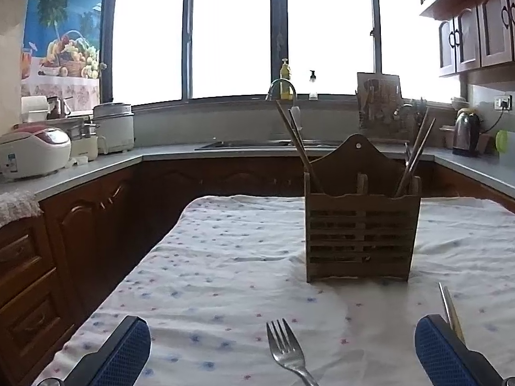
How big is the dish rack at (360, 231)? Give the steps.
Physical size ≈ 19.4 cm
Edge pixels: (361, 135), (363, 277)
Size in the image = √((363 − 361)² + (277 − 135)²) = 142 px
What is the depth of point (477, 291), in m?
0.37
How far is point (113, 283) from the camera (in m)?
1.27
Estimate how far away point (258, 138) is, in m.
2.02
